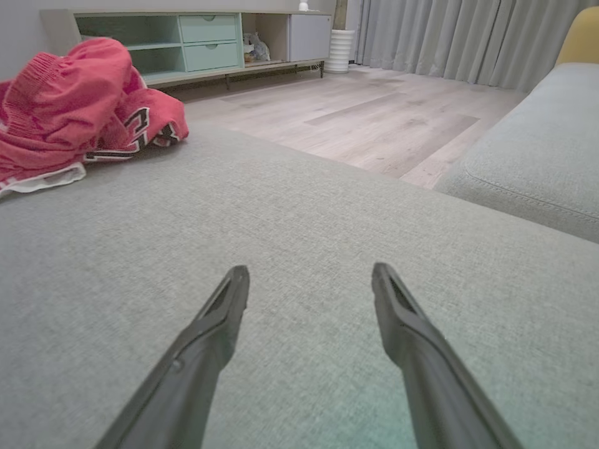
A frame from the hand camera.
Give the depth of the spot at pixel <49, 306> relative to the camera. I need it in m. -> 0.17 metres
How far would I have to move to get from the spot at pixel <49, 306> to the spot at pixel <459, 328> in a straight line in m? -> 0.22 metres
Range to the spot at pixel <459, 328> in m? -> 0.15 metres
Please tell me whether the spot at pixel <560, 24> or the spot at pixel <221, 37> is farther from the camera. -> the spot at pixel <560, 24>
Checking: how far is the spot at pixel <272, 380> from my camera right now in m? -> 0.13 metres
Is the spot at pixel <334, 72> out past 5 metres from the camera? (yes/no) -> no
